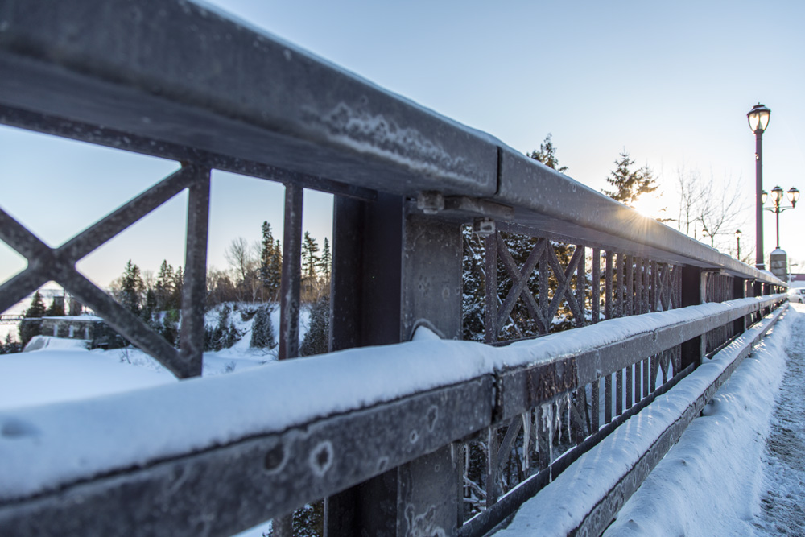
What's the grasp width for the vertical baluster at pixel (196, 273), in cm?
4.7

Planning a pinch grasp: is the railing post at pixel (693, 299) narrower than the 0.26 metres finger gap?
Yes.

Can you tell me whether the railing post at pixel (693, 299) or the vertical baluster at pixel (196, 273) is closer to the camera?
vertical baluster

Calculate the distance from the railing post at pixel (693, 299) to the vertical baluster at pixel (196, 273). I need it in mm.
3955

